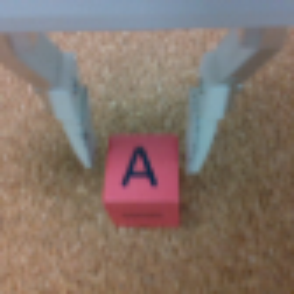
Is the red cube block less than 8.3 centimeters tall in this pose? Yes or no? Yes.
